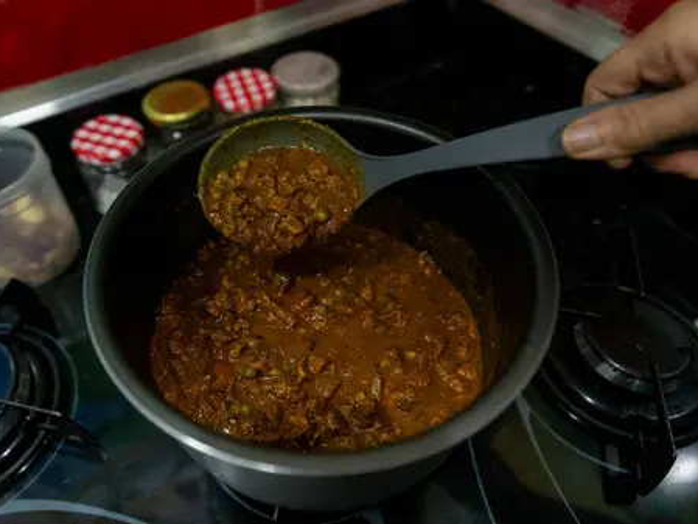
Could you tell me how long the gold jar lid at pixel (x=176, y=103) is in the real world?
1.9 inches.

